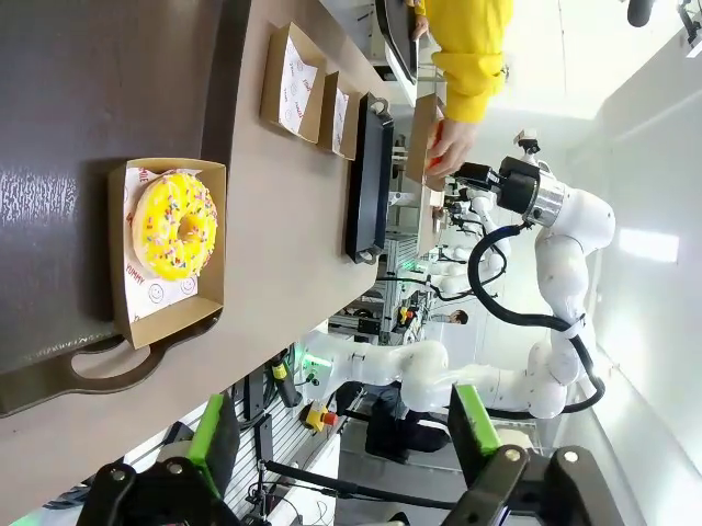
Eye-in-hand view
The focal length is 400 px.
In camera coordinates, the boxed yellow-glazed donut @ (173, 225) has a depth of 298 mm.
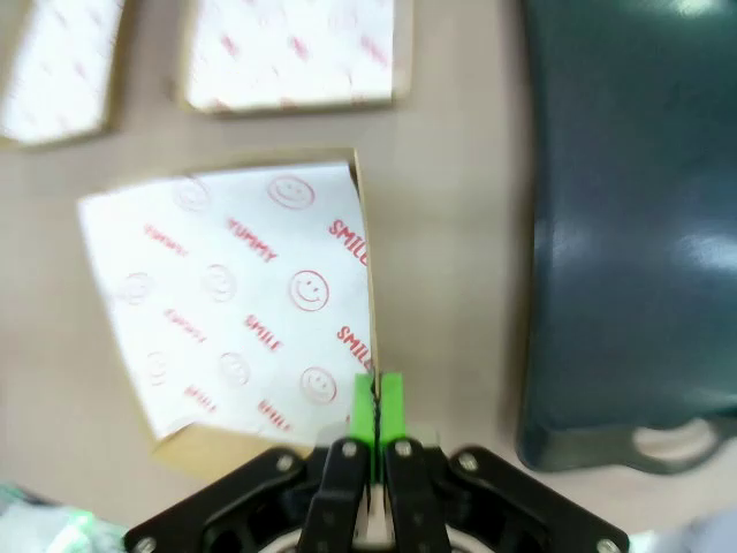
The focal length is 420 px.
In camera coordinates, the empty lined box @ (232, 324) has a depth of 160 mm.
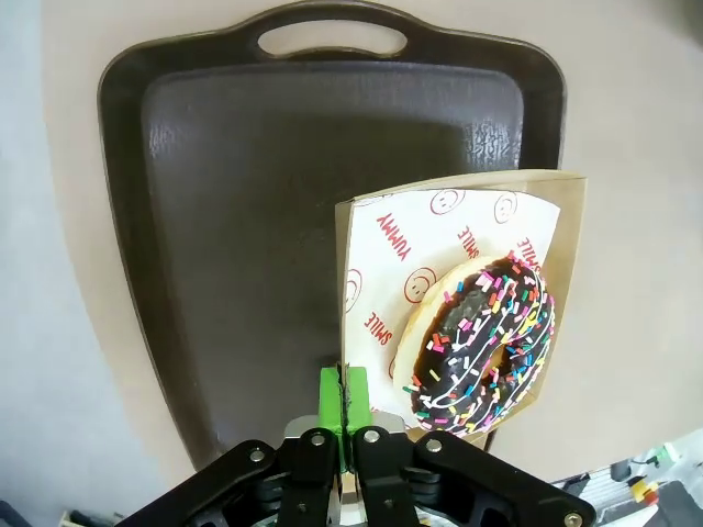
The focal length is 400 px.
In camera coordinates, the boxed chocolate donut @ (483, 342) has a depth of 148 mm.
